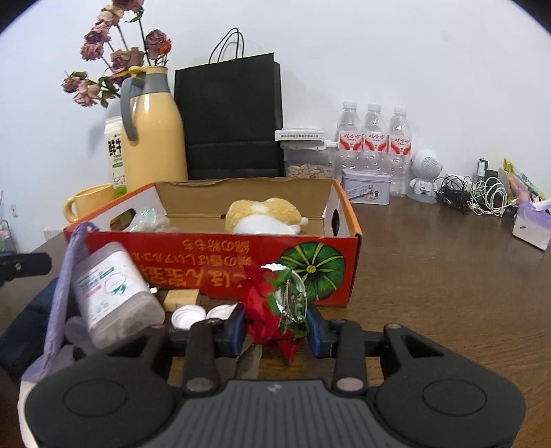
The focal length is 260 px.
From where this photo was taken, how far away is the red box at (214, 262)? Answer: Approximately 0.216 meters.
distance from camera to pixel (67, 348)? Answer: Close to 0.147 meters.
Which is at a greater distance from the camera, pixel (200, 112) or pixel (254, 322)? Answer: Pixel (200, 112) sits farther back.
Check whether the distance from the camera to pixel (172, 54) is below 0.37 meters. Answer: no
